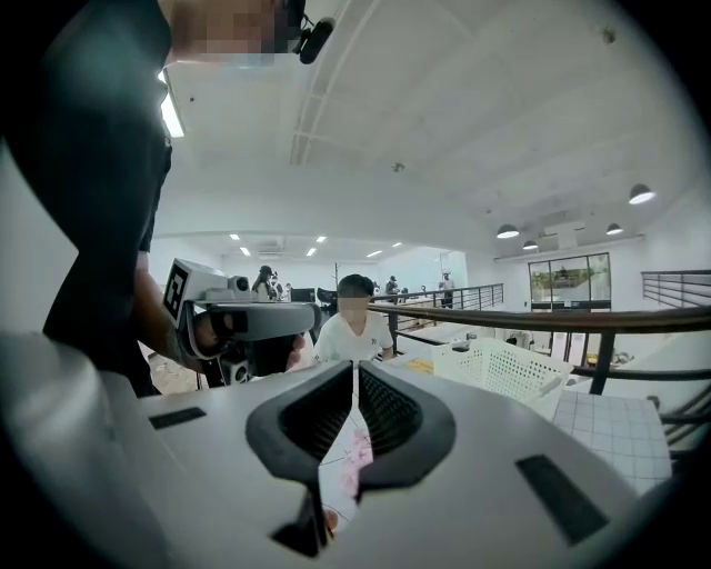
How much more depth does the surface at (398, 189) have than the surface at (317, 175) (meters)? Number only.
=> 0.61
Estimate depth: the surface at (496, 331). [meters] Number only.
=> 5.65
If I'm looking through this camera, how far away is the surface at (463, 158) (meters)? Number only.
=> 2.48
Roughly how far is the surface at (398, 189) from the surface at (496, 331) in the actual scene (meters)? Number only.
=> 6.86
